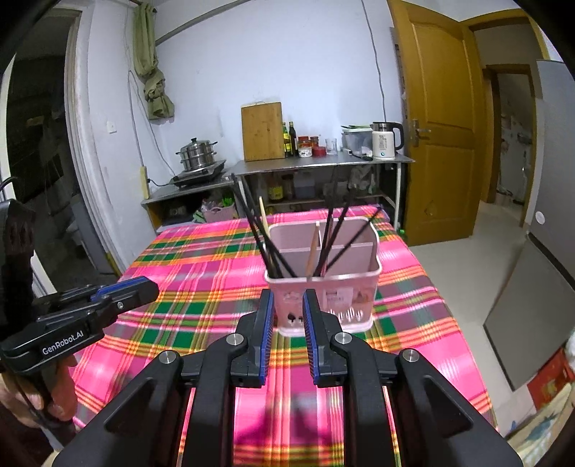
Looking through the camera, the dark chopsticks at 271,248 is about twenty-nine centimetres away.
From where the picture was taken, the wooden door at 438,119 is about one hundred eight centimetres away.
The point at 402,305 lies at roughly thirty-two centimetres from the camera.
